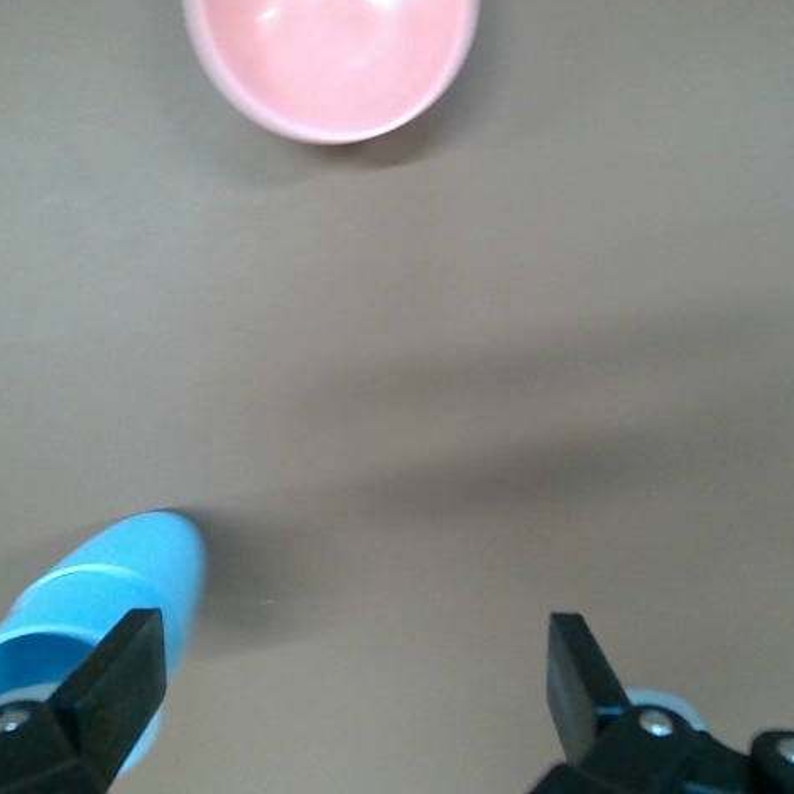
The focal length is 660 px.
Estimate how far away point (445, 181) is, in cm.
38.3
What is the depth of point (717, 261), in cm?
40.3
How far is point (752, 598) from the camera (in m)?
0.45
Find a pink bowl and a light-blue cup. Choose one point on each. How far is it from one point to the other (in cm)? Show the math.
Pink bowl: pixel (328, 63), depth ≈ 35.2 cm
Light-blue cup: pixel (144, 561), depth ≈ 32.6 cm
Offset across the image ≈ 27.8 cm
Depth offset = 35.2 − 32.6 = 2.6 cm
Total distance = √(offset across the image² + depth offset²) = √(27.8² + 2.6²) = 27.9 cm
